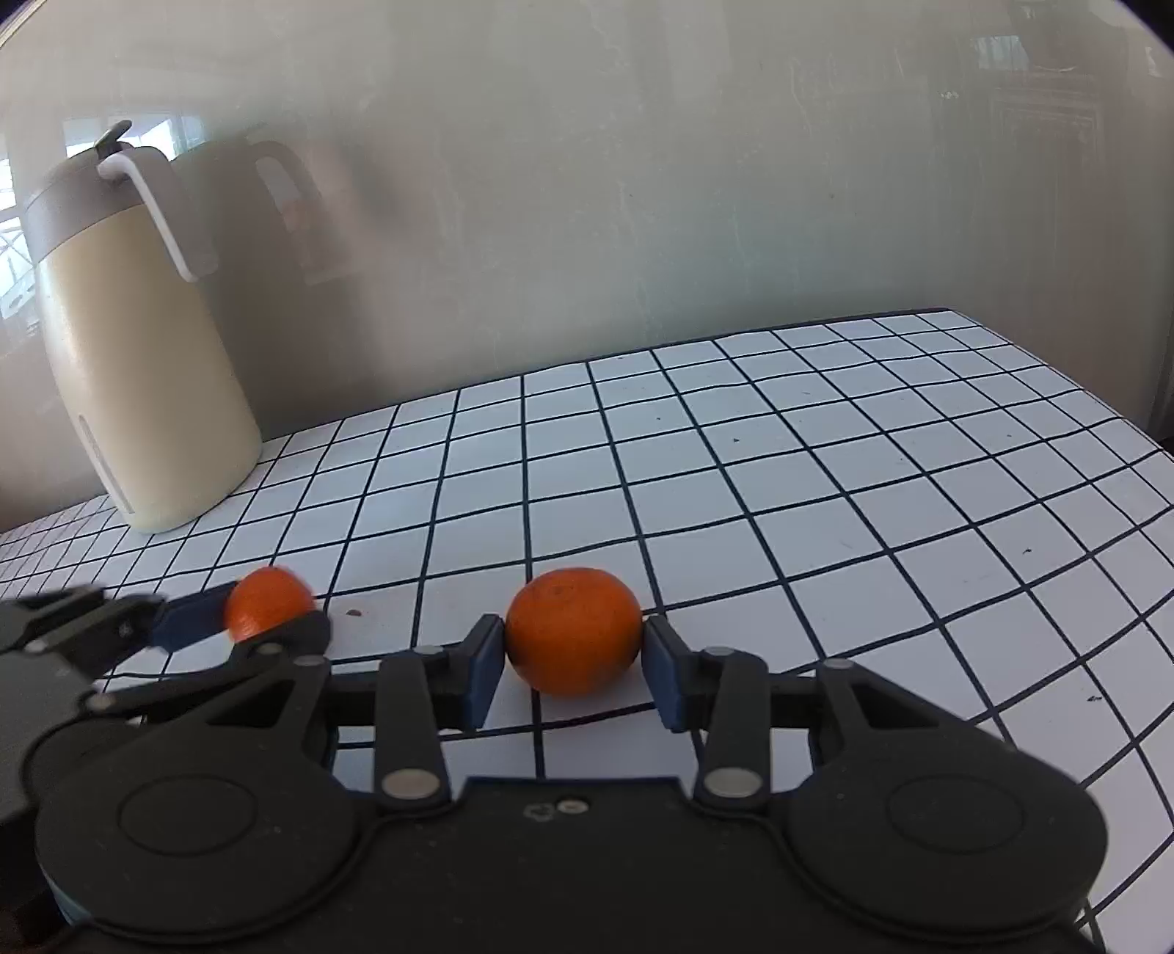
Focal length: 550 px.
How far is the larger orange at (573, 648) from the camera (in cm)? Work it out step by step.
Actual size ≈ 3.4 cm
Edges: (573, 568), (573, 695)
Apparent size = 695 - 568 = 127 px
Distance from the camera = focal length · actual size / apparent size = 550 · 3.4 / 127 = 14.7 cm
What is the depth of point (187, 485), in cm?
30.3
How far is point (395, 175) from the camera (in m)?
0.33
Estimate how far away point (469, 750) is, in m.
0.16
